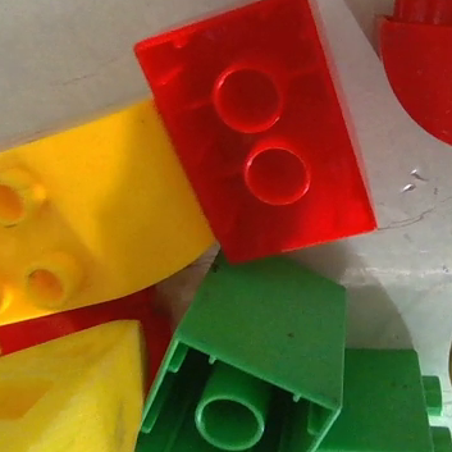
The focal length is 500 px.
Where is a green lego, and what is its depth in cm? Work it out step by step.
Location: (249, 384)
Edge pixels: (165, 357), (343, 365)
Apparent size = sqrt((343 - 165)^2 + (365 - 357)^2) = 178 px
Real size: about 3.3 cm
Distance from the camera = focal length * real size / apparent size = 500 * 3.3 / 178 = 9.3 cm
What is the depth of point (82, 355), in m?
0.076
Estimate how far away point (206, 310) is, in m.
0.095
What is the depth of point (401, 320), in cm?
12.8
